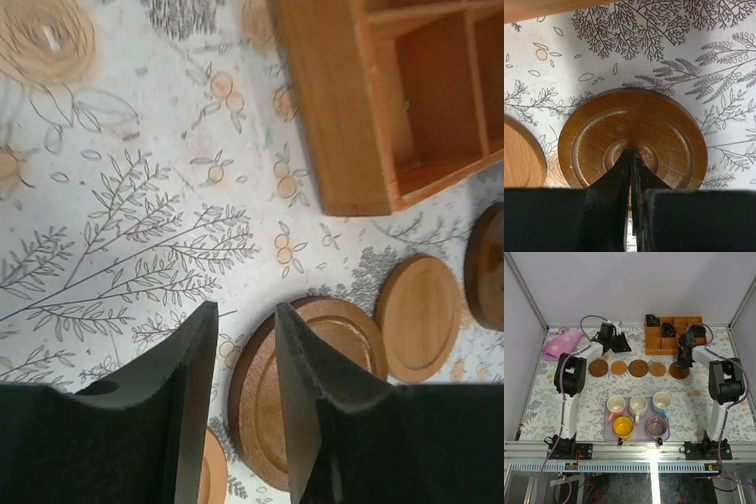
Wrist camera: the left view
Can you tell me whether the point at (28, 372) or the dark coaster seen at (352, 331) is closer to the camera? the point at (28, 372)
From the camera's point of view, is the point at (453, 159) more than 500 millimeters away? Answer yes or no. no
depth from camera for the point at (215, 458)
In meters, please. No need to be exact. 0.20 meters
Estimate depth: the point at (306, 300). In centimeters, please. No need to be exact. 22 centimeters
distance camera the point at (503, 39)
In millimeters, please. 276 millimeters
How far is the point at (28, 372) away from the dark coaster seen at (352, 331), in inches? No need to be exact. 7 inches
